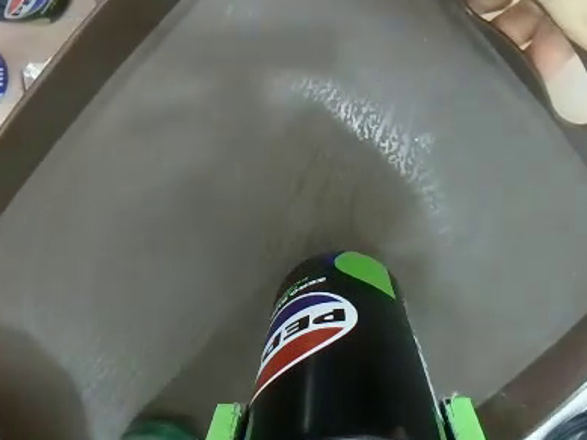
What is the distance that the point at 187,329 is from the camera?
28.7 cm

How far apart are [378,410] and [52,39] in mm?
384

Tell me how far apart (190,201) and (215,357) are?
0.09m

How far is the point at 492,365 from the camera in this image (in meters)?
0.30

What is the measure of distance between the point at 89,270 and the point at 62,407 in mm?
92

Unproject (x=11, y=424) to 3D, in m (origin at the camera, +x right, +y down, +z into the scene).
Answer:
(-0.179, 0.126, 0.295)

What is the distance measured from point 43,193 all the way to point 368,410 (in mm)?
225

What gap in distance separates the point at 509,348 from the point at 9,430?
0.31 metres

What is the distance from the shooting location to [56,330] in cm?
28.4

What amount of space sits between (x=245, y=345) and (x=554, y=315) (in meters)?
0.18

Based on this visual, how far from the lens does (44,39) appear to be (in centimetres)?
38.1

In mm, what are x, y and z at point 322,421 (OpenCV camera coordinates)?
(6, 42, 108)

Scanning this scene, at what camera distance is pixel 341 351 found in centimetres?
13.8

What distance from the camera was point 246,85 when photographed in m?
0.26

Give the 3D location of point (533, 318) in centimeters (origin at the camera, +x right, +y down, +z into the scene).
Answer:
(14.1, 5.5, 29.4)

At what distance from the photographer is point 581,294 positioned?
0.955 ft

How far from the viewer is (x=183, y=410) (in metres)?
0.30

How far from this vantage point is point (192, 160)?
270 millimetres
